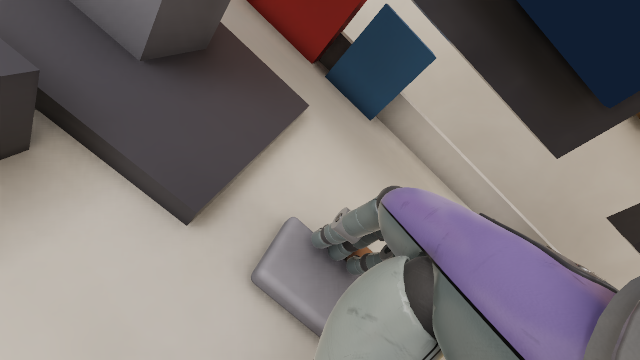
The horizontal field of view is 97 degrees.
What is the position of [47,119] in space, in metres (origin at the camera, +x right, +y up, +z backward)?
(-0.146, 0.032, -0.153)

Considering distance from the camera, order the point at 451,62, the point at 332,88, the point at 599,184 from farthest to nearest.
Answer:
the point at 599,184 > the point at 451,62 > the point at 332,88

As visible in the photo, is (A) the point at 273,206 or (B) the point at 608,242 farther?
(B) the point at 608,242

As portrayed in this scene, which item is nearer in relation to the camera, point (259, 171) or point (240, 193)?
point (240, 193)

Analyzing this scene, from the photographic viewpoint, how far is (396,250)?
0.100 meters

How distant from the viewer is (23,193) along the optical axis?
12.8cm

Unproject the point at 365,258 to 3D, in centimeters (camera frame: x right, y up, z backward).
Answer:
(3.1, -5.3, -19.4)

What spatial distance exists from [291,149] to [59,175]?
181 mm

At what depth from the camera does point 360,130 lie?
448 mm

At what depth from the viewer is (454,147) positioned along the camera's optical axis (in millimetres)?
547

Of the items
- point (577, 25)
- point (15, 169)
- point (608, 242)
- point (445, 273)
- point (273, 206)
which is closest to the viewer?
point (445, 273)

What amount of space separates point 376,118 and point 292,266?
41.7 cm

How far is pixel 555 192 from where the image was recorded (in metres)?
1.141

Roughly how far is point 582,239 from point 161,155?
63.41 inches

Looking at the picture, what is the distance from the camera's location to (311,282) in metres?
0.184

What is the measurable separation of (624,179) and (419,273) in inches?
57.78

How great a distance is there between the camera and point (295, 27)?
0.463m

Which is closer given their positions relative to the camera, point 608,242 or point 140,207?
point 140,207

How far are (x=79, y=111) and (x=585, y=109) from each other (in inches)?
11.89

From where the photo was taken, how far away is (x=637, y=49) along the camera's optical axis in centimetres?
15.0

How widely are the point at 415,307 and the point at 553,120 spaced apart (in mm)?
194

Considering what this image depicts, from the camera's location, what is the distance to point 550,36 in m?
0.157

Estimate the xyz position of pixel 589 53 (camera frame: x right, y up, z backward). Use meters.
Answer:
(0.147, 0.069, -0.156)
